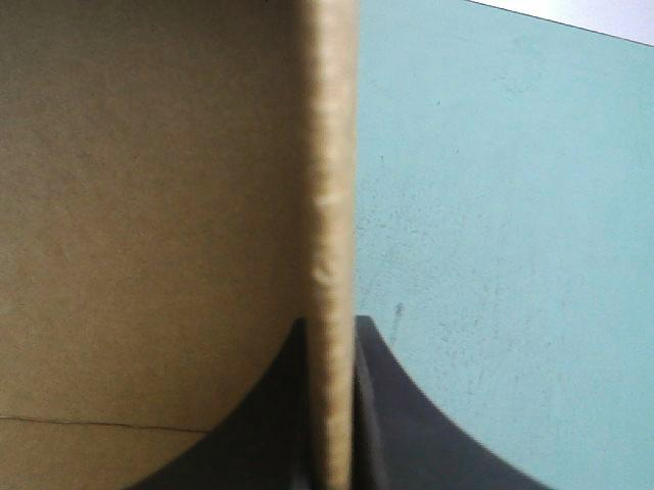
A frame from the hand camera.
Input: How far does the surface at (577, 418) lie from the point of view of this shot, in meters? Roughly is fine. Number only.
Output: 0.42
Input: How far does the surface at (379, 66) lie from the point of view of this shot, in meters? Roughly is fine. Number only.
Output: 0.52
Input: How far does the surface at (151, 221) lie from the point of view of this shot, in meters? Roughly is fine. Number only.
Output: 0.16
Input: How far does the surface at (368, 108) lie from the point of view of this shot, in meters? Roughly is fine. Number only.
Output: 0.50
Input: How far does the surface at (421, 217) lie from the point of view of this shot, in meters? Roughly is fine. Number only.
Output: 0.47
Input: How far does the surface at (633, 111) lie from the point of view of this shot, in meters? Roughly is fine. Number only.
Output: 0.53
